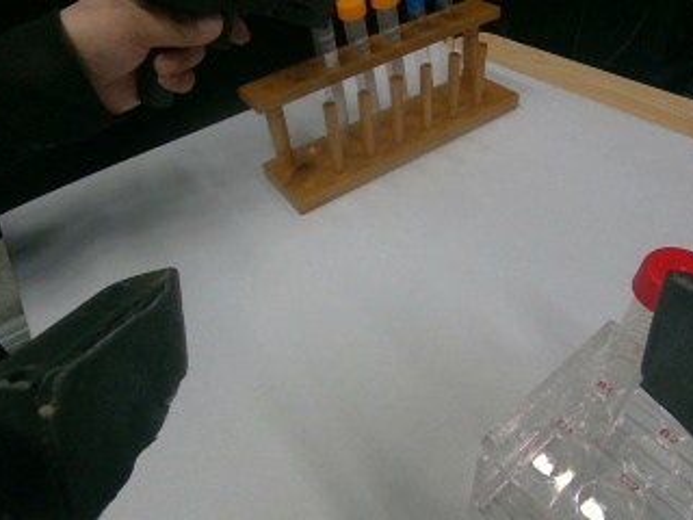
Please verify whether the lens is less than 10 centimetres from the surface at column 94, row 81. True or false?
False.
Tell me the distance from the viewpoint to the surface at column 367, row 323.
29.3 centimetres.
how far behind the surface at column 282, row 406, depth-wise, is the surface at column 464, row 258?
5.8 centimetres.
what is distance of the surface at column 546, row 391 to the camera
17.1 centimetres.
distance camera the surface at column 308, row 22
32.6 centimetres.
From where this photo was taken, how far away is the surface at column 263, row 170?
41.1 centimetres.
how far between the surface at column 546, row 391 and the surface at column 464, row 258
15.7 centimetres.
